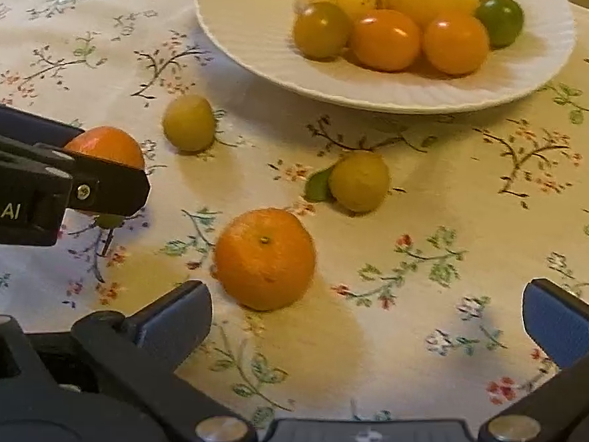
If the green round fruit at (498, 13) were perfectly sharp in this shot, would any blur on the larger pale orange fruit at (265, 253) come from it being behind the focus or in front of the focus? in front of the focus
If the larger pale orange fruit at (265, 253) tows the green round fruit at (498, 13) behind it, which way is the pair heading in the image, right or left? left
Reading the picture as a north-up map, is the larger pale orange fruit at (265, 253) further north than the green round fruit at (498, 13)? no
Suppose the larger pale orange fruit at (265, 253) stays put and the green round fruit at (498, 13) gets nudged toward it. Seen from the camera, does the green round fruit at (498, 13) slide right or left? left
